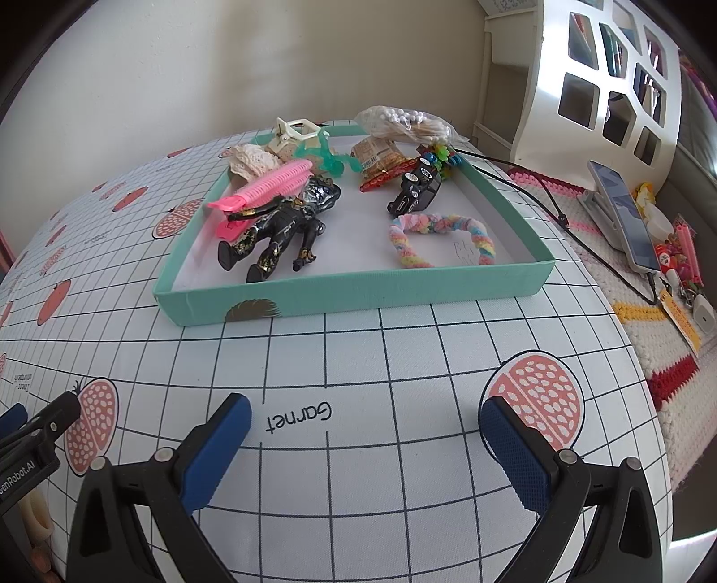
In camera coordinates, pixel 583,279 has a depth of 17cm.
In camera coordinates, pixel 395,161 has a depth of 21cm.
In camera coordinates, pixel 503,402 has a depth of 9cm.
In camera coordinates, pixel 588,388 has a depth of 11cm.
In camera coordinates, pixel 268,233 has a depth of 15cm.
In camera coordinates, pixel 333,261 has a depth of 17cm.
